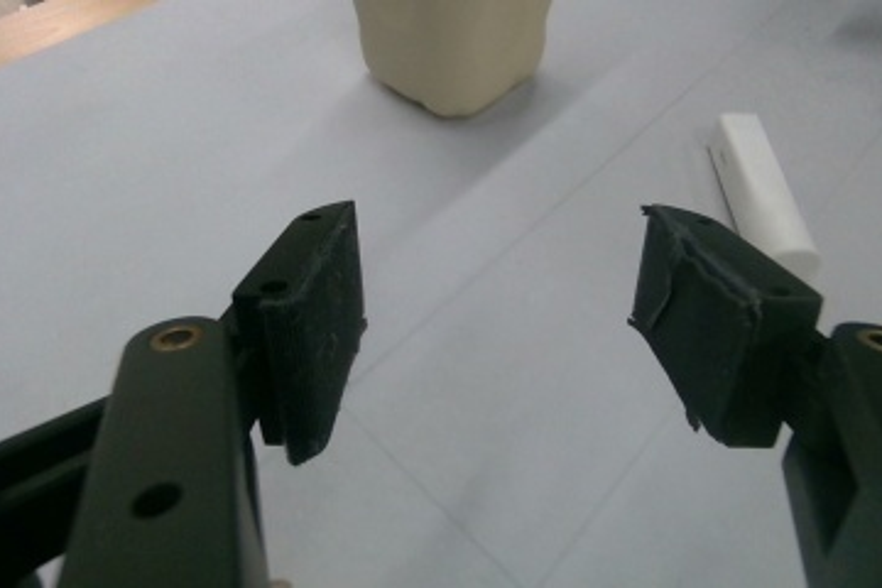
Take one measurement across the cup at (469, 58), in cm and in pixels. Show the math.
Actual size: about 9.2 cm
Edge pixels: (366, 58), (540, 58)
Apparent size = 540 - 366 = 174 px
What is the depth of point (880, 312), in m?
0.218
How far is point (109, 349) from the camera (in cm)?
20.4
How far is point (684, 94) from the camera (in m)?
0.296
